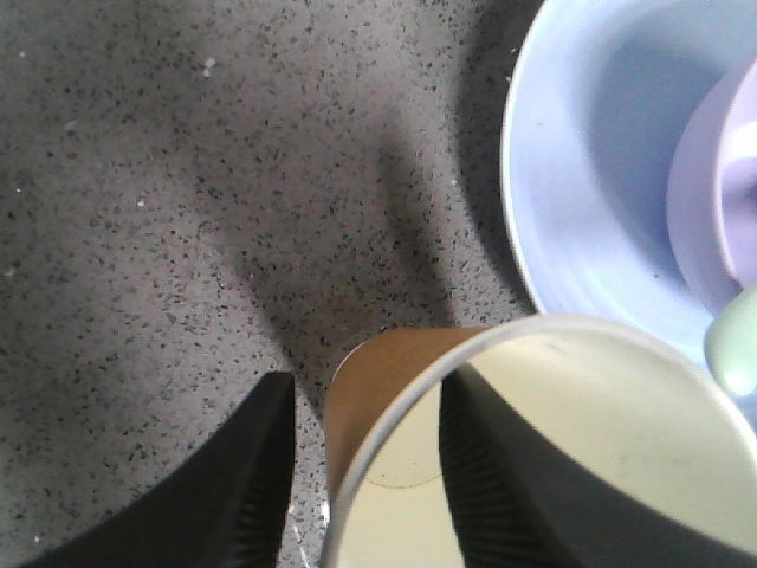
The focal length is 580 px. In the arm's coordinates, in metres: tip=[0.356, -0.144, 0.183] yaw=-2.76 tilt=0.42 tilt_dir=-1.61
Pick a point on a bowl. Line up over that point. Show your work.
Bowl: at (713, 170)
Going straight down, the gripper lands at: (370, 402)
Error right in the picture ≈ 0.124 m
Error up in the picture ≈ 0.060 m
Picture right, in the arm's axes = (cos(yaw), sin(yaw)) = (cos(-2.76), sin(-2.76)) = (-0.928, -0.372)
Picture up, in the arm's axes = (-sin(yaw), cos(yaw)) = (0.372, -0.928)
Move = error right × picture right + error up × picture up = 0.124 × (-0.928, -0.372) + 0.060 × (0.372, -0.928) = (-0.093, -0.102) m
New position = tip + move = (0.356, -0.144) + (-0.093, -0.102) = (0.263, -0.246) m
Distance to move = √((-0.093)² + (-0.102)²) = 0.138 m
Lined up before moving (within 0.02 m)? 0.138 ≥ 0.02, so no
